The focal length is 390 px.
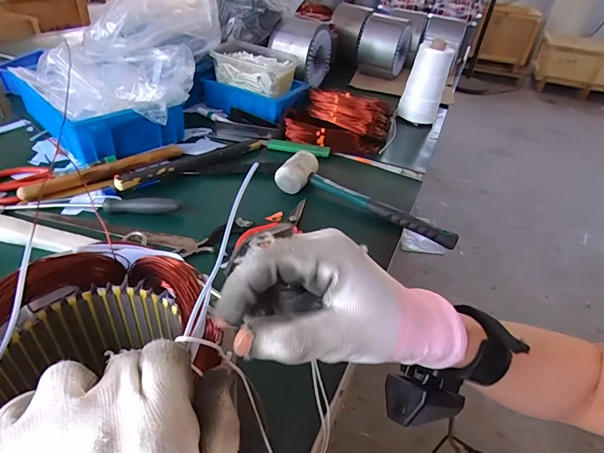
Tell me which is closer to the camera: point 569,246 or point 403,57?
point 403,57

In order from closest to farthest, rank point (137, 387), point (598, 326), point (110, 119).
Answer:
point (137, 387), point (110, 119), point (598, 326)

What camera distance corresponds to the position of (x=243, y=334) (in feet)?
0.612

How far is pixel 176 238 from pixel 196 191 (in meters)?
0.137

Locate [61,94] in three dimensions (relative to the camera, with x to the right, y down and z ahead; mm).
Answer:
(-354, -195, 576)

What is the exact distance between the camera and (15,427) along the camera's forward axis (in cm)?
14.7

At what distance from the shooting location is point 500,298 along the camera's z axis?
1524 millimetres

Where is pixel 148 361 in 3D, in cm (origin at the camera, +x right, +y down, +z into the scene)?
(-6.9, 6.1, 17.6)

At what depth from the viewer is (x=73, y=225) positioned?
512 millimetres

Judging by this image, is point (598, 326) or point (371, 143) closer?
point (371, 143)

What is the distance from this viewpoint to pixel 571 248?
70.73 inches

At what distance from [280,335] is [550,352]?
0.230m

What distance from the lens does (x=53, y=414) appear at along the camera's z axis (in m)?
0.152

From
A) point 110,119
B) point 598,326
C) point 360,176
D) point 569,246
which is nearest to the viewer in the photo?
point 110,119

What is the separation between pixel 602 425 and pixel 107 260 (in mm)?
398

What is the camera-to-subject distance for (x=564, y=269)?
1.668m

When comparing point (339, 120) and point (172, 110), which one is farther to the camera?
point (339, 120)

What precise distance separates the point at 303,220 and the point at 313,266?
16.93 inches

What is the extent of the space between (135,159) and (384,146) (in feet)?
1.477

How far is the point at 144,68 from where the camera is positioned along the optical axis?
693 millimetres

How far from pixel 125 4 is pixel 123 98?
0.196 m

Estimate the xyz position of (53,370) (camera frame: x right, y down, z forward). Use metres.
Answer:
(-0.104, 0.060, 0.163)

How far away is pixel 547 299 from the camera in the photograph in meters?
1.557
